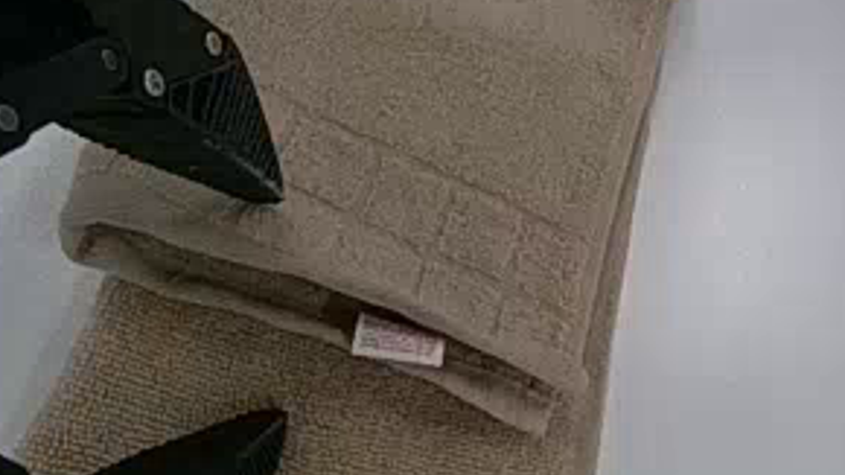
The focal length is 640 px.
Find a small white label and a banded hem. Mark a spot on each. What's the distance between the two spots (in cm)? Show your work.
Small white label: pixel (397, 342), depth ≈ 19.0 cm
Banded hem: pixel (368, 243), depth ≈ 19.9 cm
Gap in the image plane ≈ 3.2 cm
Depth gap = 19.9 - 19.0 = 0.9 cm
Straight-line distance = √(gap in the image plane² + depth gap²) = √(3.2² + 0.9²) = 3.3 cm
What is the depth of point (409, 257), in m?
0.203
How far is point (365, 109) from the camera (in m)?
0.220
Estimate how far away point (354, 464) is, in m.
0.192
